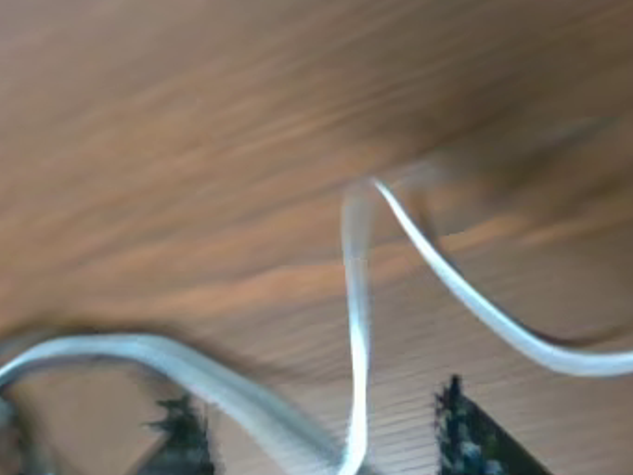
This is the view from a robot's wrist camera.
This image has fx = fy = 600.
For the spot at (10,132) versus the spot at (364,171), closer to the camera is the spot at (364,171).
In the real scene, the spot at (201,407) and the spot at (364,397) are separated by 0.076m, point to point.
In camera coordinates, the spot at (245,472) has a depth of 0.266m.
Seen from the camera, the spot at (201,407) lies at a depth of 0.275m.
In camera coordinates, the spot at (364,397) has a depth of 0.258m.
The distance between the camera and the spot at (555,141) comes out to 0.254m.
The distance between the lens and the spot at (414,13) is 0.276m.
